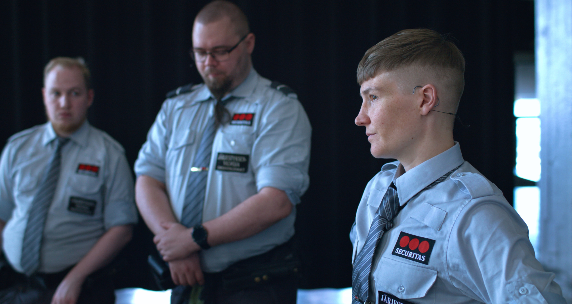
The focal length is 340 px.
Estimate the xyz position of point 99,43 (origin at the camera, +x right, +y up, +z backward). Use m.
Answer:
(-1.23, 0.72, -2.26)

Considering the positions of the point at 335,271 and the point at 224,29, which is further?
the point at 335,271

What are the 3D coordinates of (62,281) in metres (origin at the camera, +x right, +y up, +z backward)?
(-1.11, -0.64, -1.69)

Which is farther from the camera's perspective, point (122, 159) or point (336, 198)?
point (336, 198)

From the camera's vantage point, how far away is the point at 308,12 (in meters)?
2.24

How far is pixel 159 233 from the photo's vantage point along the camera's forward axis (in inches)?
54.9

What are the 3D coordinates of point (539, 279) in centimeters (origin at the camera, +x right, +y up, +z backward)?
(47, -24, -63)

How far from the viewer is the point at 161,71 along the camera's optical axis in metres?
2.27

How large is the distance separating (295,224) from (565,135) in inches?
64.8

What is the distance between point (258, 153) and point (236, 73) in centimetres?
40

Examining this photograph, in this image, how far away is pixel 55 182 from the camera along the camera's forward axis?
1814mm

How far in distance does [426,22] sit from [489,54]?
0.48 meters

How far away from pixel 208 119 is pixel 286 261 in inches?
28.8

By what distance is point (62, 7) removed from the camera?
88.4 inches

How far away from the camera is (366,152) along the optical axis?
89.7 inches

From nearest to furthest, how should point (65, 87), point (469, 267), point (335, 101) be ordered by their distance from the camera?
point (469, 267), point (65, 87), point (335, 101)

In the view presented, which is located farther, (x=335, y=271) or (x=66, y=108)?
(x=335, y=271)

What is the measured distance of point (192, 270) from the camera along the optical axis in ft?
4.43

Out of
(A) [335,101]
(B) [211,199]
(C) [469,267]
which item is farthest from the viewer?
(A) [335,101]

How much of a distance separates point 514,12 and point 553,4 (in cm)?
33

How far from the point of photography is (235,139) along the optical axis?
1.50 m

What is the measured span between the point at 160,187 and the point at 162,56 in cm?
108

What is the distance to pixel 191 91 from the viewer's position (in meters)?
1.76
